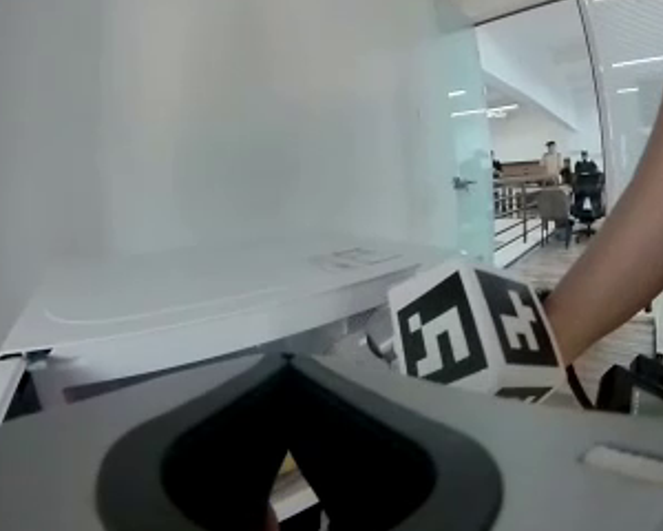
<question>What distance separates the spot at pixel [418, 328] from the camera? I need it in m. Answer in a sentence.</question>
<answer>The spot at pixel [418, 328] appears at a camera distance of 0.182 m.</answer>
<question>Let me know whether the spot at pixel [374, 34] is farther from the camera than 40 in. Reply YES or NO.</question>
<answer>YES</answer>
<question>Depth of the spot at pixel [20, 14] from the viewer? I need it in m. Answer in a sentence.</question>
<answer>The range from the camera to the spot at pixel [20, 14] is 0.534 m.</answer>
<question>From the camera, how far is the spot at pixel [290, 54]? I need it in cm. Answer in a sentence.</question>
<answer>From where the picture was taken, the spot at pixel [290, 54] is about 116.2 cm away.</answer>
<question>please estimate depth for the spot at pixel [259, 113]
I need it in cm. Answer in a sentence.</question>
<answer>Relative to the camera, the spot at pixel [259, 113] sits at a depth of 112.0 cm.</answer>
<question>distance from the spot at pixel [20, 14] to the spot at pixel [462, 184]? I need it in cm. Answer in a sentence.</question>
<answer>The vector from the spot at pixel [20, 14] to the spot at pixel [462, 184] has a length of 238.2 cm.</answer>
